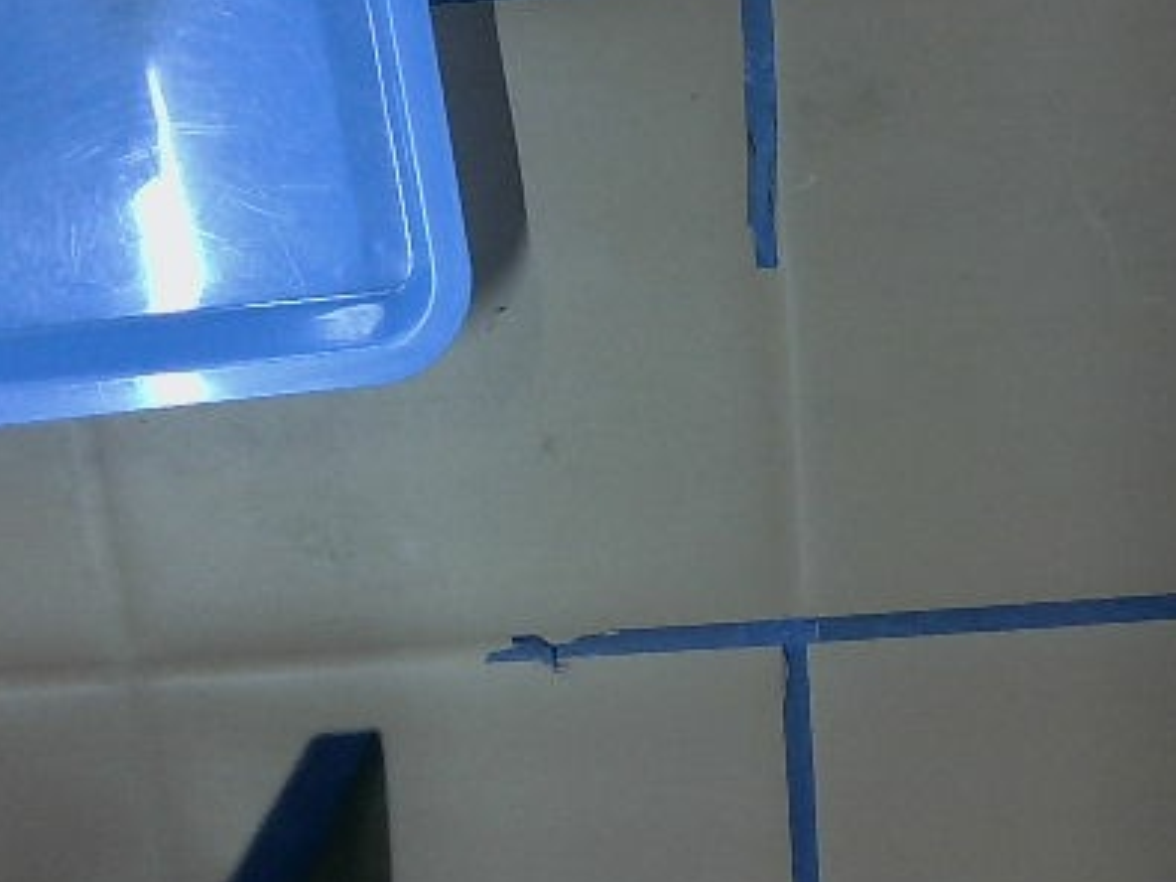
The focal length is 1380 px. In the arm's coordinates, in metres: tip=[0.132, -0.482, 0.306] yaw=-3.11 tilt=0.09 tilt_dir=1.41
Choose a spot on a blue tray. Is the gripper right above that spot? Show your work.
Blue tray: pixel (90, 120)
Where the gripper would land: (748, 247)
Error right in the image ≈ -0.218 m
Error up in the image ≈ 0.049 m
Image right, in the arm's axes = (cos(yaw), sin(yaw)) = (cos(-3.11), sin(-3.11)) = (-1.000, -0.032)
Image up, in the arm's axes = (-sin(yaw), cos(yaw)) = (0.032, -1.000)
Move = error right × image right + error up × image up = -0.218 × (-1.000, -0.032) + 0.049 × (0.032, -1.000) = (0.220, -0.042) m
Goal = tip + move = (0.132, -0.482) + (0.220, -0.042) = (0.352, -0.524) m
Length of the move = √(0.220² + (-0.042)²) = 0.224 m
Lined up (within 0.02 m)? 0.224 ≥ 0.02, so no
